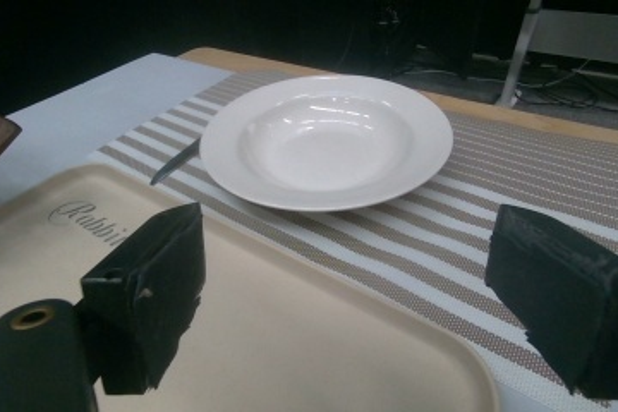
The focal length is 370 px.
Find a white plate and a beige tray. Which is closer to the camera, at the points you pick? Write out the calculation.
White plate: at (325, 143), depth ≈ 35.6 cm
Beige tray: at (294, 345), depth ≈ 21.2 cm
Compare the depths: 21.2 < 35.6
Answer: beige tray
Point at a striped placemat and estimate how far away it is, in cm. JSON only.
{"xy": [405, 244], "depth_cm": 26.5}
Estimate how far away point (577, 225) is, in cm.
26.7
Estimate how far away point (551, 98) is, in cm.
164.5
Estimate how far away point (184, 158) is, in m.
0.364
